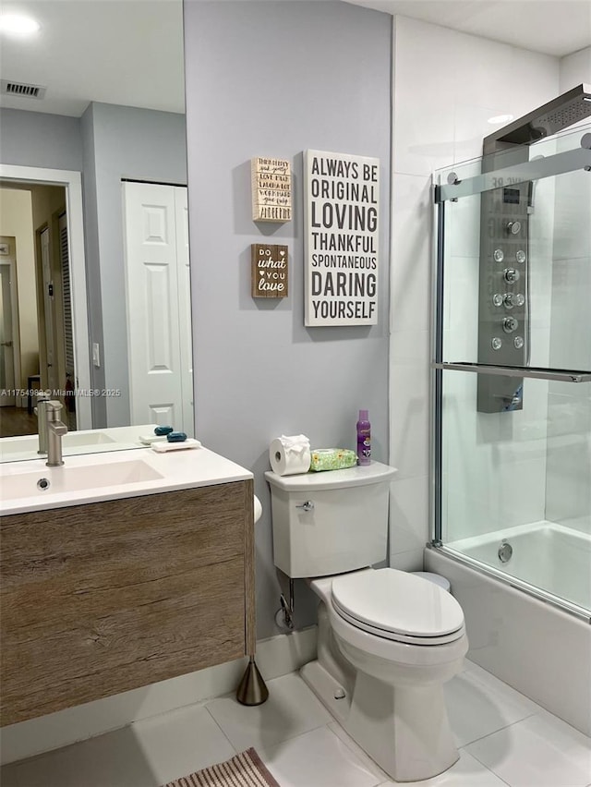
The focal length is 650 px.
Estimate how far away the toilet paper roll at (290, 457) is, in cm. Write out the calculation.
Edge pixels: (269, 455), (311, 455)
True size ≈ 14.2 cm
Size in pixels = 311 - 269 = 42 px
Distance = focal length × true size / size in pixels = 650 × 14.2 / 42 = 219.8 cm
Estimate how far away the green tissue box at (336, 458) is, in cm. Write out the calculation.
Edge pixels: (310, 461), (357, 458)
True size ≈ 16.4 cm
Size in pixels = √((357 - 310)² + (461 - 458)²) = 47 px
Distance = focal length × true size / size in pixels = 650 × 16.4 / 47 = 226.8 cm
